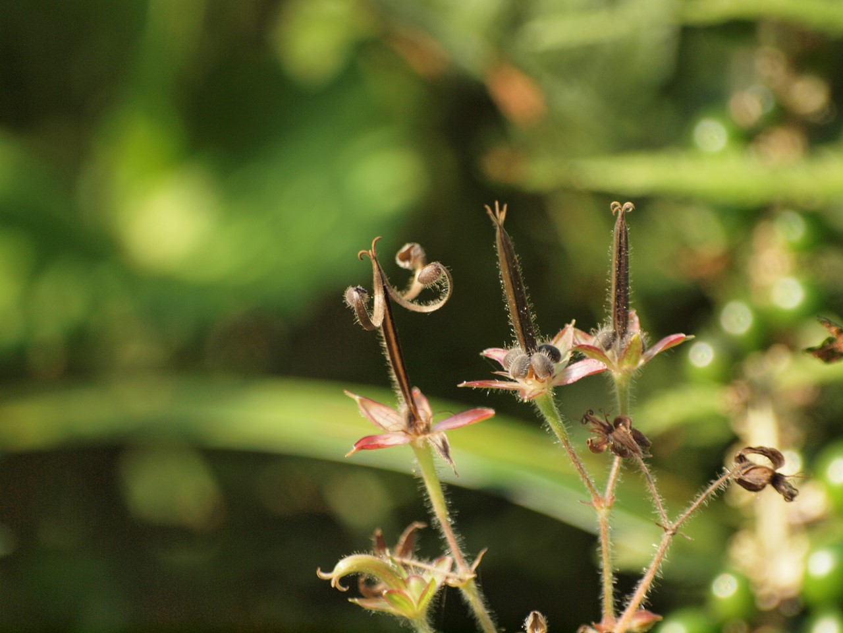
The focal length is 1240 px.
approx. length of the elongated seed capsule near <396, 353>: 17 mm.
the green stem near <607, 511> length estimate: 25 mm.
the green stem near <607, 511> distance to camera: 126 mm.
